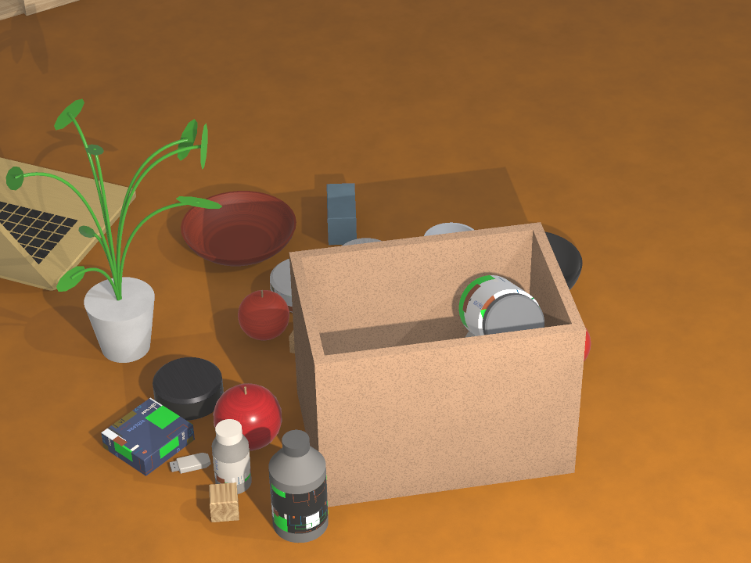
Question: What's the depth of the bottle at (231, 455) in this frame? In feet, please. Answer in JSON.
Answer: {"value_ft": 6.4}

Question: Estimate the distance from the camera to the point at (155, 331). In feet, please. Answer in JSON.
Answer: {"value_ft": 7.3}

Question: What's the camera depth reading for the block at (341, 213)? In feet, please. Answer in JSON.
Answer: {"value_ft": 7.7}

Question: Could you estimate how far the plug at (191, 463) is from the camera? In feet, please. Answer in JSON.
Answer: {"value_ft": 6.6}

